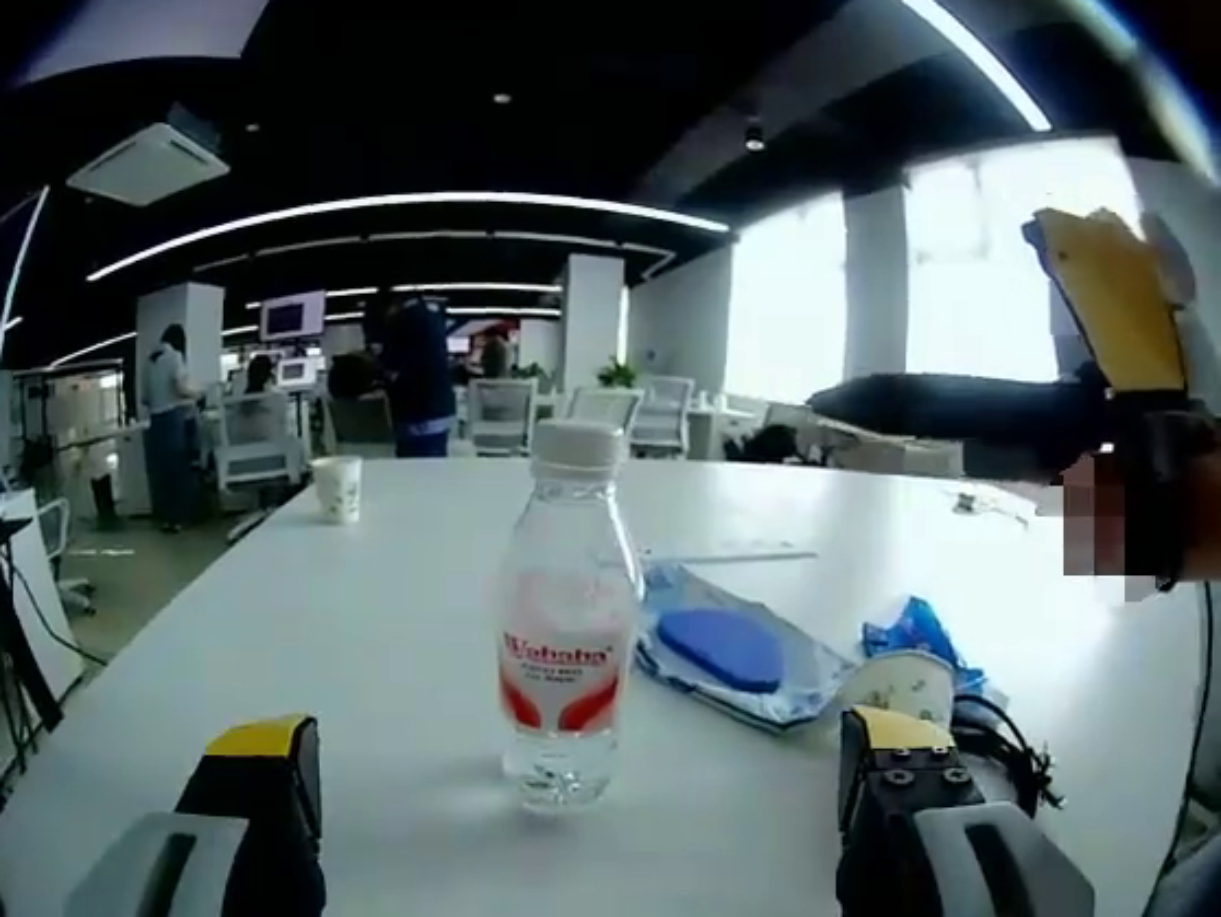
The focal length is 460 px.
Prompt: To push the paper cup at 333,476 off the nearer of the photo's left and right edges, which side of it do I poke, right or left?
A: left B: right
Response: B

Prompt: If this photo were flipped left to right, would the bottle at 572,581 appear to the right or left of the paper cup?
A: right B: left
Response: B

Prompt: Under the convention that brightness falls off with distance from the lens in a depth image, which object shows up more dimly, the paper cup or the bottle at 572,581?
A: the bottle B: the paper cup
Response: B

